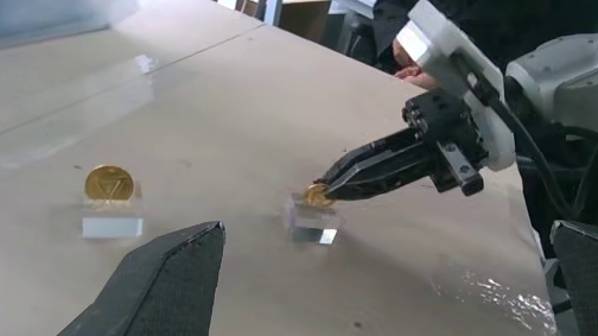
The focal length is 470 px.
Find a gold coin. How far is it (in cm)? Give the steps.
Position in the image: (107, 184)
Opposite edges: (109, 165), (109, 200)
Size in pixels = 200 - 165 = 35 px
Actual size ≈ 1.8 cm
Depth = focal length × actual size / size in pixels = 470 × 1.8 / 35 = 24.2 cm
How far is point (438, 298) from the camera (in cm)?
29.2
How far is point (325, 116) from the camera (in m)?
0.47
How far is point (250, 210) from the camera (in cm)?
30.2
